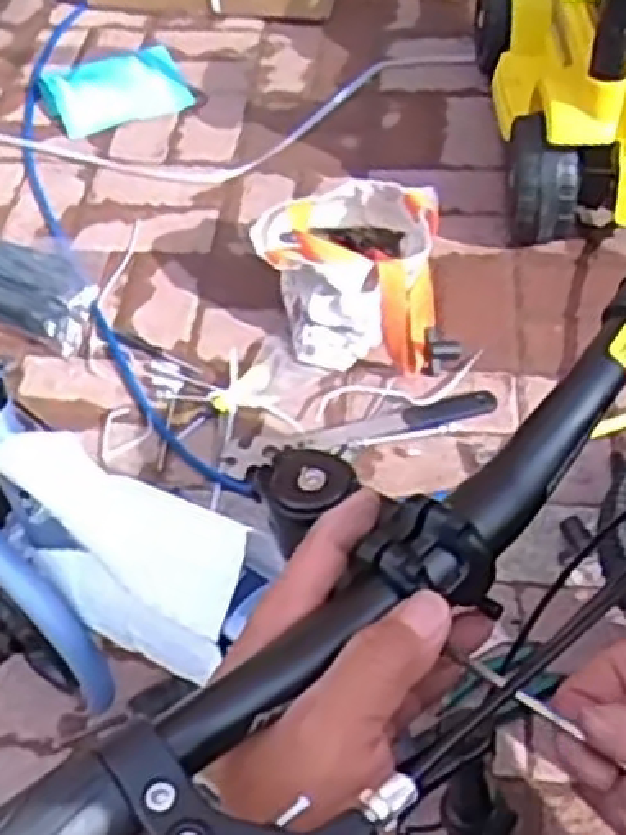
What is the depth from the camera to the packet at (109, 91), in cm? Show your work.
Edges: (43, 109), (185, 77)
True size across the view: about 22.3 cm
Apparent size = sqrt((185 - 43)^2 + (109 - 77)^2) = 146 px
Focal length: about 1070 px
Distance = focal length * true size / apparent size = 1070 * 22.3 / 146 = 163.4 cm
